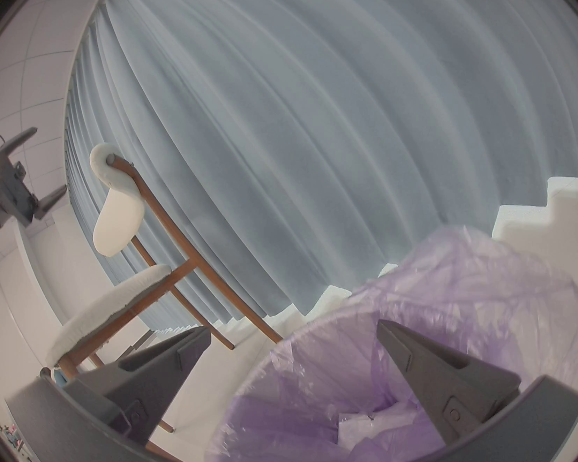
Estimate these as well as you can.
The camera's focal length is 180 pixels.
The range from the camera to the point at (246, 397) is 0.13 m.
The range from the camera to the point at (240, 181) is 0.54 m.
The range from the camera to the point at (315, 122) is 0.41 m.
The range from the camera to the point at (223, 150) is 0.52 m.
